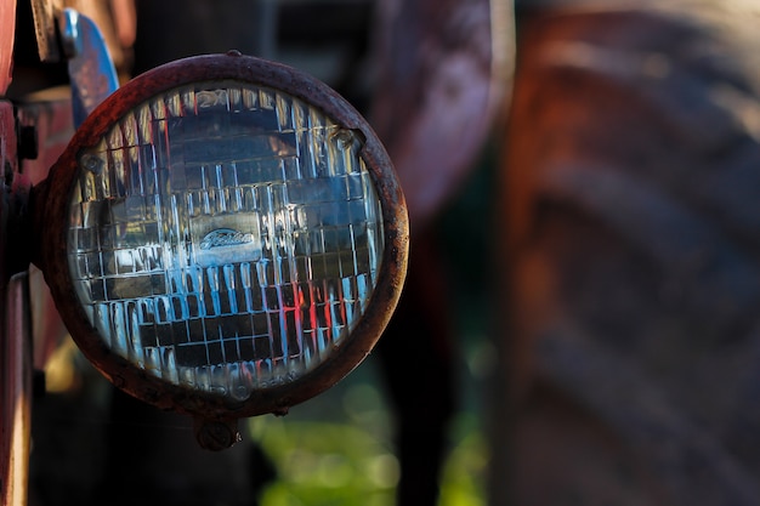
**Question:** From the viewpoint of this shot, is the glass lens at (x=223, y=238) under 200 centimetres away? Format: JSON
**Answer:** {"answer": true}

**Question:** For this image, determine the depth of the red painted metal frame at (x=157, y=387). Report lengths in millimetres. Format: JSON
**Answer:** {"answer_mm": 653}

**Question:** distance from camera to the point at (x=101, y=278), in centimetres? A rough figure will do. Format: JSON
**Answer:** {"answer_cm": 65}

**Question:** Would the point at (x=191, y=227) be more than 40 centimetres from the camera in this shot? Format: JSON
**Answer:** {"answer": true}

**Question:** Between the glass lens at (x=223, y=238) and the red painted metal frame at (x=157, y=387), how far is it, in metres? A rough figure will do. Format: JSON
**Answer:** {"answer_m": 0.07}

